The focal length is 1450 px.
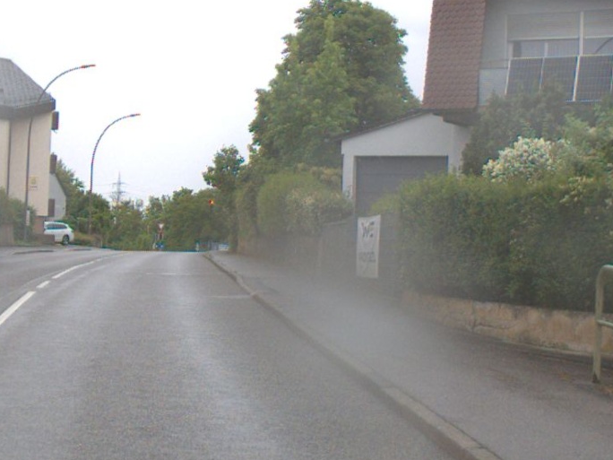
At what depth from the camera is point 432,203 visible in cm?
1892

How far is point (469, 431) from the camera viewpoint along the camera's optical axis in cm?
972

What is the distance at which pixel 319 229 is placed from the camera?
32833mm

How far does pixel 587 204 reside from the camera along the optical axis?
15.1 metres

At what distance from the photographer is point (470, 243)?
17.6 meters

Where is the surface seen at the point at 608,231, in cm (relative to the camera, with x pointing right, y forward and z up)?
(304, 1490, -2)

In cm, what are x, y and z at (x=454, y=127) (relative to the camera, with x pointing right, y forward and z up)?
(389, 3846, 257)

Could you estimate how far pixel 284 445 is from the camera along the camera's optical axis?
964 cm

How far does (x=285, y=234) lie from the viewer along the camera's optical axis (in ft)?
137

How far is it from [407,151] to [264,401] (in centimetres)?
2746

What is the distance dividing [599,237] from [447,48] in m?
22.5

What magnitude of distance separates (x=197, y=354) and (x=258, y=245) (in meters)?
39.2

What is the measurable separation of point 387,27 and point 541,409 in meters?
58.1

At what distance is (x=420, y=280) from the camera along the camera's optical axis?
1947cm

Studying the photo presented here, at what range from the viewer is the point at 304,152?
48.0 meters

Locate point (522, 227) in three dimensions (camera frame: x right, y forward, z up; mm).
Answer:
(2389, 16270, 34)

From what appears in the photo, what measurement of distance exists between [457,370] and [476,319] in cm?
401
